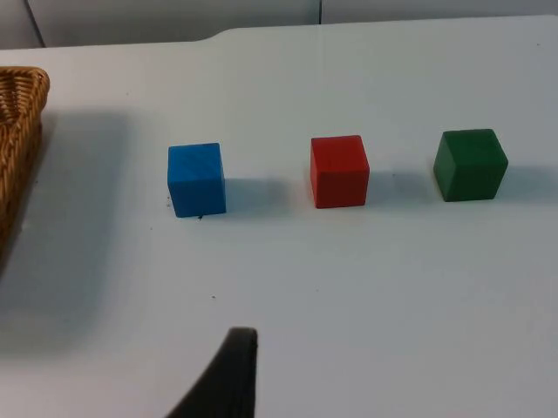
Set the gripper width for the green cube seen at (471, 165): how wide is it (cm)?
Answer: 7.4 centimetres.
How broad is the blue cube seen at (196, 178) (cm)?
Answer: 4.9 centimetres.
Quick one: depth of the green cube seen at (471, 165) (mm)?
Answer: 472 millimetres.
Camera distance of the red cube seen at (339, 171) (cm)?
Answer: 47.2 centimetres.
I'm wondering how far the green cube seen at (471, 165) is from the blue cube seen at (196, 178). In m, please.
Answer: 0.243 metres.
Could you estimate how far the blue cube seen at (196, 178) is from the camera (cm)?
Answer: 47.3 centimetres.
